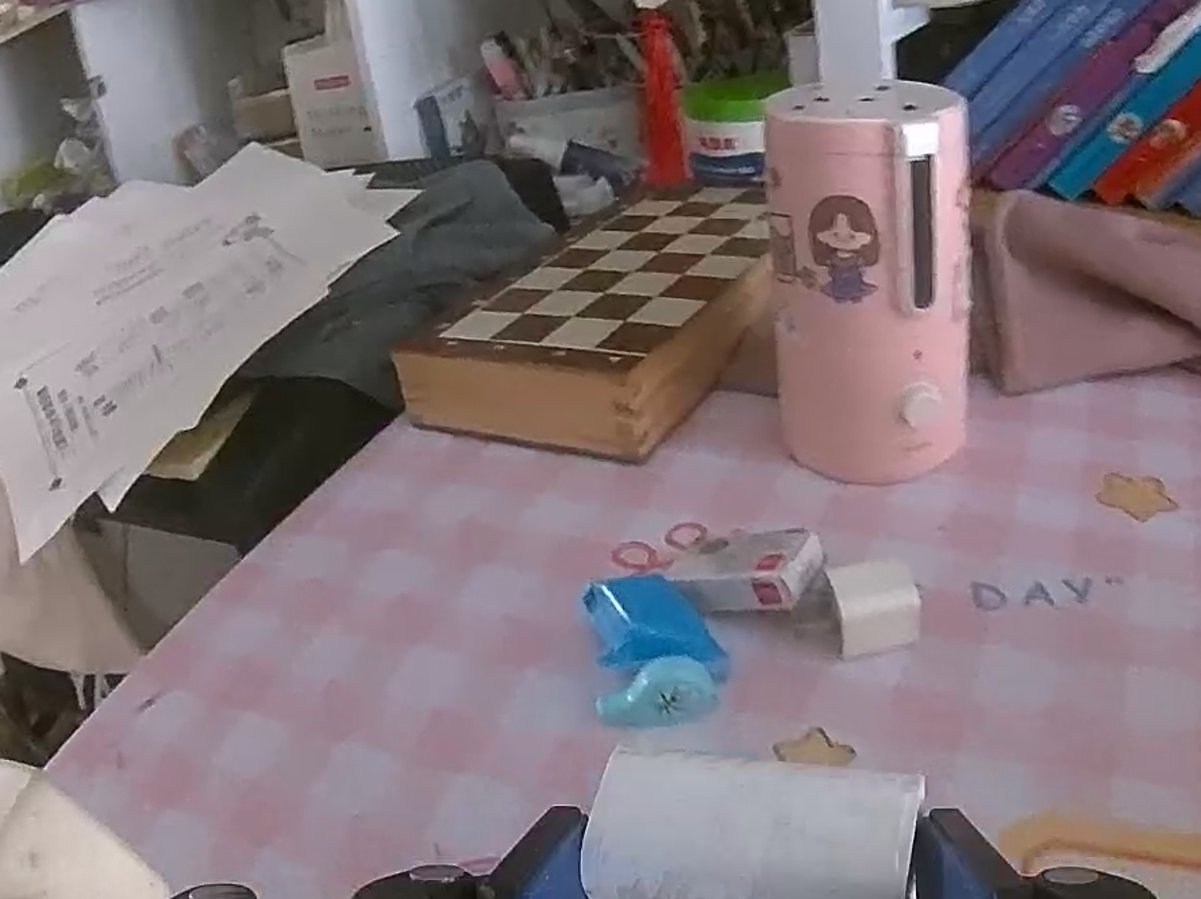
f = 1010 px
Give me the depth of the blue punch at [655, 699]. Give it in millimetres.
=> 342
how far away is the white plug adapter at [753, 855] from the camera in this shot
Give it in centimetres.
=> 12.3
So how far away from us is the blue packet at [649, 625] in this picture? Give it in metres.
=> 0.354
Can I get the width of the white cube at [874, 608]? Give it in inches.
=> 1.2
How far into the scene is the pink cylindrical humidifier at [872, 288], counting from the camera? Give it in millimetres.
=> 388
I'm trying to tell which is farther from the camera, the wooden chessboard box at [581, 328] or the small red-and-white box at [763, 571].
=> wooden chessboard box
